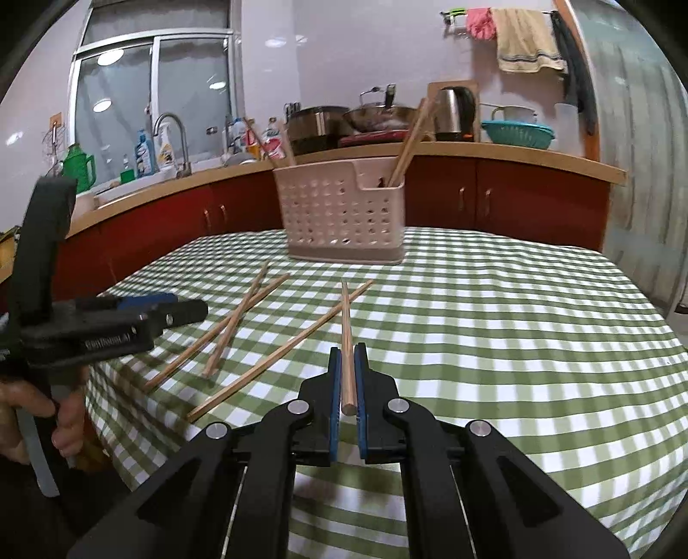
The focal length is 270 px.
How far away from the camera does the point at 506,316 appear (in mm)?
229

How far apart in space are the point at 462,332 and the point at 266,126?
1.47m

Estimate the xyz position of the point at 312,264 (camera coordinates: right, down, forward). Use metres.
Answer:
(-0.050, -0.039, 0.394)

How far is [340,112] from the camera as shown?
102.7 centimetres

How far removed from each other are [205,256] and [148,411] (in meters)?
0.41

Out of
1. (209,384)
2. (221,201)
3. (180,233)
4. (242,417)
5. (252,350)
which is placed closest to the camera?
(242,417)

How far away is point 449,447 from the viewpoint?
0.198ft

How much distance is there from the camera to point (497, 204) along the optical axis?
1.905 feet

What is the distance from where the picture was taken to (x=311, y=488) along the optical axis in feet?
0.37

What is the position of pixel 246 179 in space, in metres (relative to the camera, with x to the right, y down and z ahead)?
(-0.369, -0.408, 0.863)

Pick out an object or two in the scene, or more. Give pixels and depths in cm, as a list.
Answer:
- red-fronted kitchen counter (473,151): 54.4 cm
- beige perforated utensil holder (344,215): 34.9 cm
- chopstick (346,336): 14.7 cm
- kettle (456,112): 68.8 cm

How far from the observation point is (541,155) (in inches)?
16.89

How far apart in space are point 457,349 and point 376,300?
0.360ft

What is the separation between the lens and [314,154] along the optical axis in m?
0.90

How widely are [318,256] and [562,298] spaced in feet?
1.14

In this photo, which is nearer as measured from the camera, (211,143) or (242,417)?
(242,417)

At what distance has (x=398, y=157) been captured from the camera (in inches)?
13.00

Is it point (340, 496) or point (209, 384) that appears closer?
point (340, 496)
